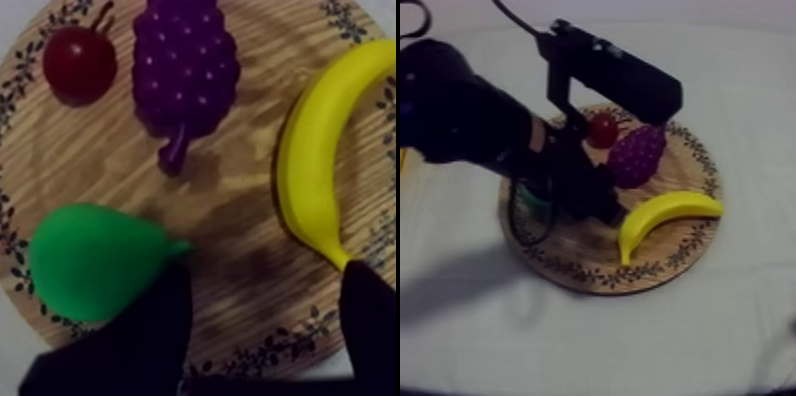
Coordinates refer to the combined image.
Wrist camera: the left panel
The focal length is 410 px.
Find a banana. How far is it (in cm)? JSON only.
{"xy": [312, 169], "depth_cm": 24.0}
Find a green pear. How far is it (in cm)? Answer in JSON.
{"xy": [97, 257], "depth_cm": 21.1}
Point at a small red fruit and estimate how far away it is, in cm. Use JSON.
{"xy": [79, 64], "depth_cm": 23.2}
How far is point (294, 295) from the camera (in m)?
0.267
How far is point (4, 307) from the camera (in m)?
0.253
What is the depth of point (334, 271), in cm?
26.9
